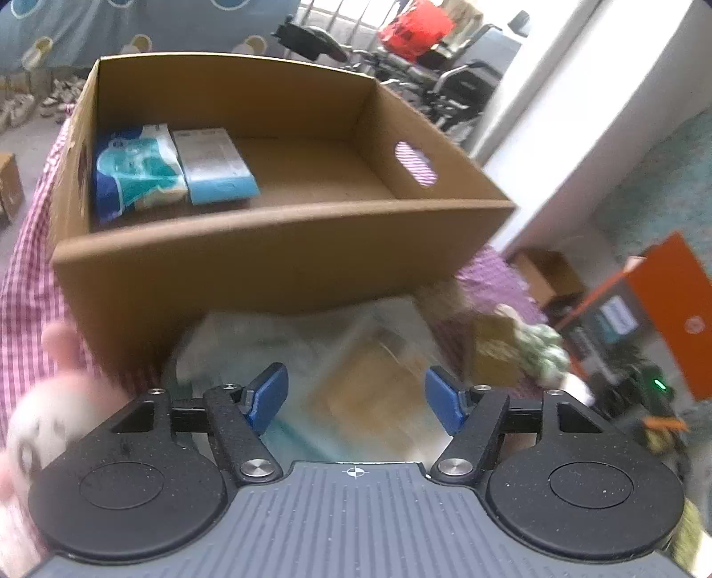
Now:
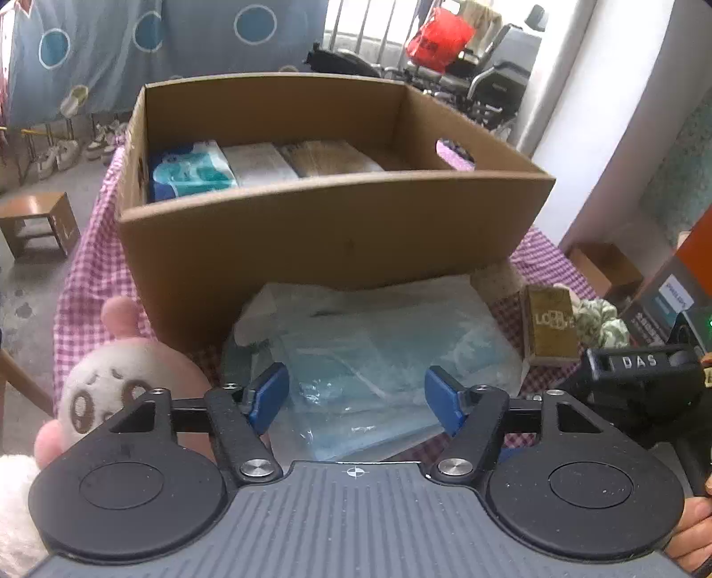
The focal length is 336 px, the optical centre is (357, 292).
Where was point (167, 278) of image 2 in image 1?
[106, 311]
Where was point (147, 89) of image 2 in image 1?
[101, 62]
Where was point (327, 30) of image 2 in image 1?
[303, 4]
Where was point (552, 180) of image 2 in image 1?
[512, 208]
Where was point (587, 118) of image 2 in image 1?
[553, 131]
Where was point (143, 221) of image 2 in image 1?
[78, 260]
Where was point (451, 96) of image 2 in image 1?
[417, 88]
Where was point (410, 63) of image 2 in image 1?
[380, 49]
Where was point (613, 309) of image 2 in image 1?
[556, 335]
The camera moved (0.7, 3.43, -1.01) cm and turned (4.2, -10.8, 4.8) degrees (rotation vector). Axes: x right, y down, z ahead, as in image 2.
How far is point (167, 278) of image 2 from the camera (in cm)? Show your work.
In image 1: (106, 311)
Lens distortion: too large to triangulate
Estimated depth ≈ 15.1 cm
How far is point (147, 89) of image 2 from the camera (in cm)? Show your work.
In image 1: (101, 62)
Lens distortion: too large to triangulate
Estimated depth ≈ 25.4 cm
